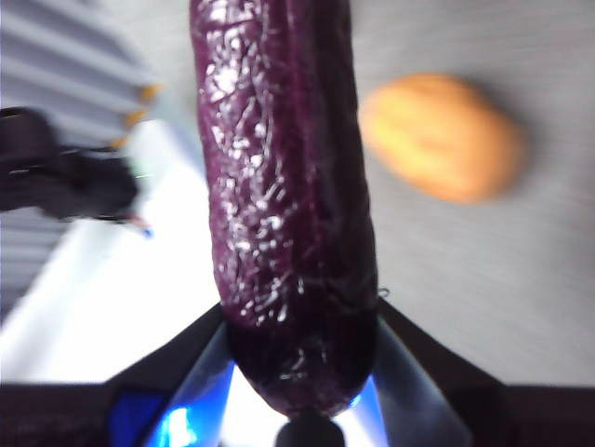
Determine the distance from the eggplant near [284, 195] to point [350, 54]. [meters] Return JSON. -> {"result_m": 0.035}
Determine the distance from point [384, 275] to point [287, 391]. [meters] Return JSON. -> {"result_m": 0.206}
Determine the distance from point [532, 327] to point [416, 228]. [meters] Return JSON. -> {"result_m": 0.090}
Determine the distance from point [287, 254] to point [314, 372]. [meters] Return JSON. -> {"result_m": 0.030}
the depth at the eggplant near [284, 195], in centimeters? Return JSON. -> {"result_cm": 9.2}
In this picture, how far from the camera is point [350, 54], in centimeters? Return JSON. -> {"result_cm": 9.4}
